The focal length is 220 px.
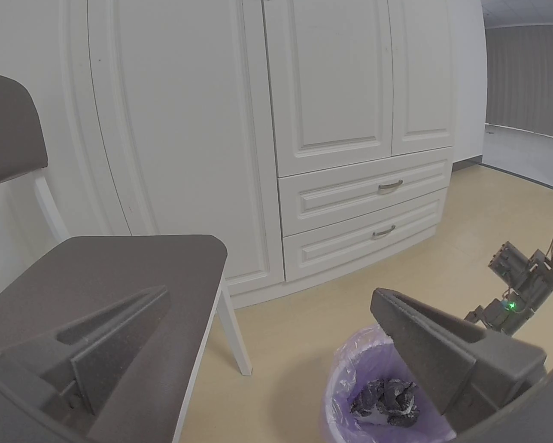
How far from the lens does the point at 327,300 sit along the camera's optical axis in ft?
2.501

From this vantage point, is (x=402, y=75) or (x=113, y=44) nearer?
(x=113, y=44)

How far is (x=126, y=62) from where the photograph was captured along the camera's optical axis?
33.1 centimetres

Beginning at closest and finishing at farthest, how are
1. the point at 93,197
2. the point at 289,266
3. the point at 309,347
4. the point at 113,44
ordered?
the point at 113,44, the point at 93,197, the point at 309,347, the point at 289,266

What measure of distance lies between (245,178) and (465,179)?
6.438 ft

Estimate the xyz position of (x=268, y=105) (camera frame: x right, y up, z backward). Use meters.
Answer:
(-0.017, 0.269, -0.473)

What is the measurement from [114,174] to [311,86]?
0.520 meters

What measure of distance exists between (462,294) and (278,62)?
95.3 centimetres

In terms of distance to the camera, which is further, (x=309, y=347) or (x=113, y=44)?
(x=309, y=347)

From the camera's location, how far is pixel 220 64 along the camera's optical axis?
1.297 feet

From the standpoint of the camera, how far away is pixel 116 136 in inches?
15.59

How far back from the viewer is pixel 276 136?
1.687 feet

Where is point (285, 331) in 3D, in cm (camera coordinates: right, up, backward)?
(2.8, -34.2, -67.0)

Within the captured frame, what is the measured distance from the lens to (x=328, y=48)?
44.5 cm

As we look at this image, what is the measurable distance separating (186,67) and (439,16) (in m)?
0.894

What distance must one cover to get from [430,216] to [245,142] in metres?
0.868

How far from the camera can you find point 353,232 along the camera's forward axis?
746 millimetres

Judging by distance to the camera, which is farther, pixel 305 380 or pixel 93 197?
pixel 305 380

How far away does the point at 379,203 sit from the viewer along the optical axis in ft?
2.386

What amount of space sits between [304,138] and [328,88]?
5.72 inches

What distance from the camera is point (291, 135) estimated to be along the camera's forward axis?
20.62 inches

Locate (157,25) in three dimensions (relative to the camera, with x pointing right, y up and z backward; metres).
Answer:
(-0.251, 0.396, -0.313)

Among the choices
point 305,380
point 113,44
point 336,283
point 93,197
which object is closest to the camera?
point 113,44
